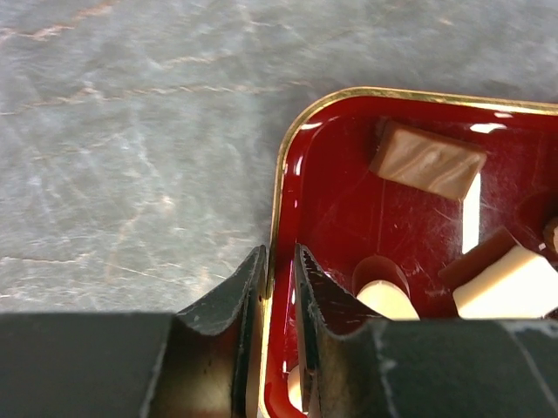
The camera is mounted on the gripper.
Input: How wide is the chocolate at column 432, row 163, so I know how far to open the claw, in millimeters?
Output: Probably around 20 mm.
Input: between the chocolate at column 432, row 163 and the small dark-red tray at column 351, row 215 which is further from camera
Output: The small dark-red tray is the farther one.
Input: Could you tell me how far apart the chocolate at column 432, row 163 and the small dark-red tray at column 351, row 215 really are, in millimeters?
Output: About 39 mm apart.
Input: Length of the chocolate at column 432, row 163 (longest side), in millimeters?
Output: About 35 mm.
